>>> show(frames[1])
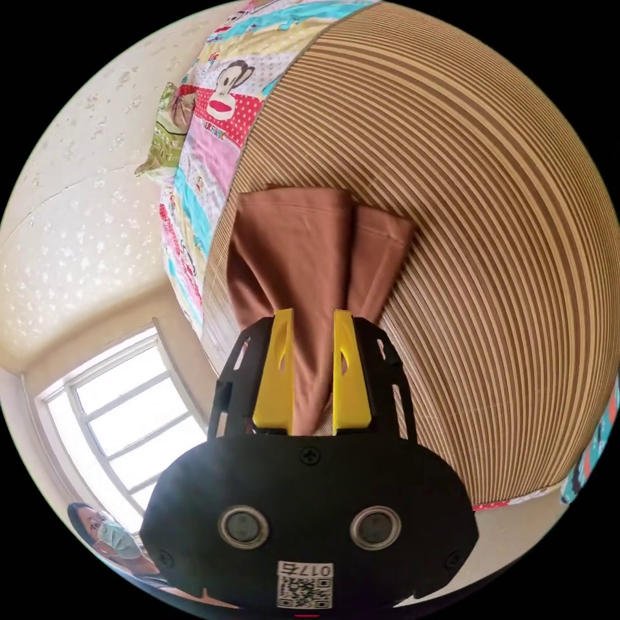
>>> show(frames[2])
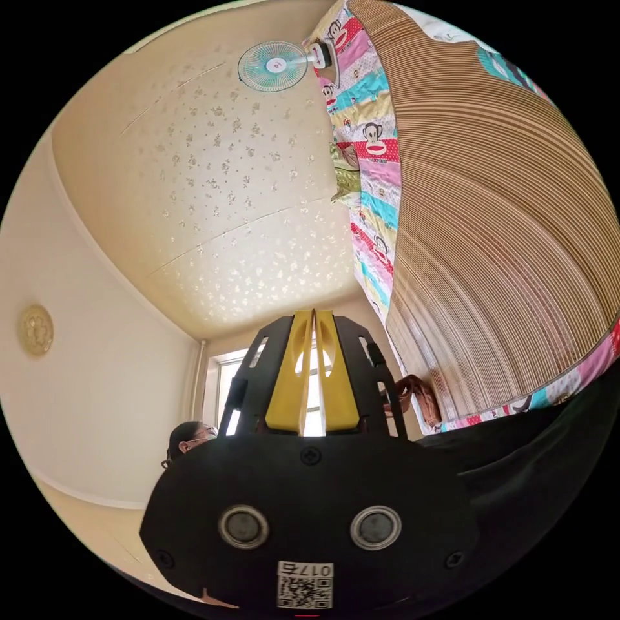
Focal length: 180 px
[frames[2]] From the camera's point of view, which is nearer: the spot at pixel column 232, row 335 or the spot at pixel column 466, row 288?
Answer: The spot at pixel column 466, row 288.
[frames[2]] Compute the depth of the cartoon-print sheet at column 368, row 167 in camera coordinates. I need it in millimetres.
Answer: 595 millimeters.
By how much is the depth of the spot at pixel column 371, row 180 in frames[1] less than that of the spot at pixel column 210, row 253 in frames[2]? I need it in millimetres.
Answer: 1121 millimeters.
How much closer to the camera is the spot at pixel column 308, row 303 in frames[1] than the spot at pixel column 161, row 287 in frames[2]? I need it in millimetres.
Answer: 1181 millimeters.
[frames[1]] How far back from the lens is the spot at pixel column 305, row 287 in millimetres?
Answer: 192 millimeters.
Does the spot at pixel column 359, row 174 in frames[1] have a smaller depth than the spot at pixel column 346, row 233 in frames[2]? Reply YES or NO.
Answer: YES.
